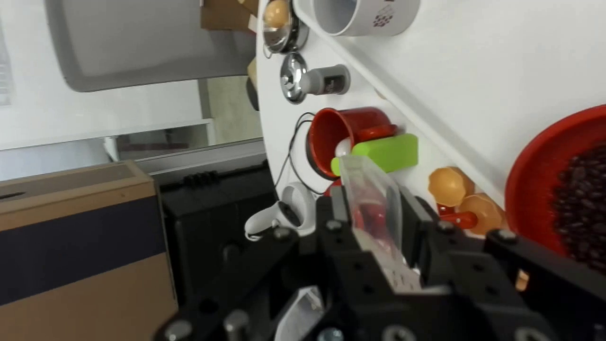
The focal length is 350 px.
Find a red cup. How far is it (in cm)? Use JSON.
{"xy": [362, 124], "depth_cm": 43.9}
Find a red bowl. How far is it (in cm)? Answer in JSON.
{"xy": [573, 134], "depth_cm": 27.2}
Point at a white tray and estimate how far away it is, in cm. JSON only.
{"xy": [491, 69], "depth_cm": 35.1}
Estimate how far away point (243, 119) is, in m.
2.29
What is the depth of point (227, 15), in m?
0.95
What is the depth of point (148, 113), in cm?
218.2
